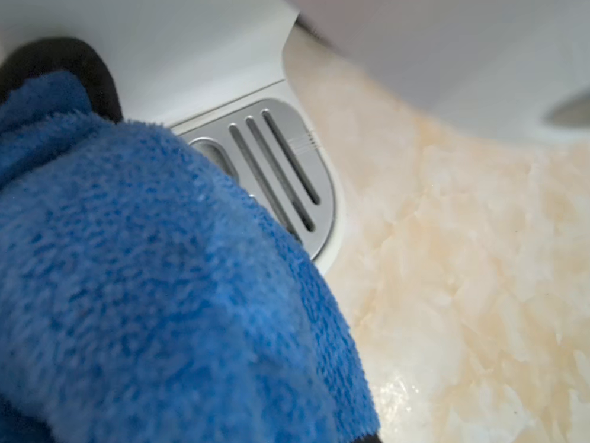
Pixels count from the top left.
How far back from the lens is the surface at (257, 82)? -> Roughly 0.174 m
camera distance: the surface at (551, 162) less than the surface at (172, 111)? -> No
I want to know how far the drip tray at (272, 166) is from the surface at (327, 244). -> Roughly 0.039 m
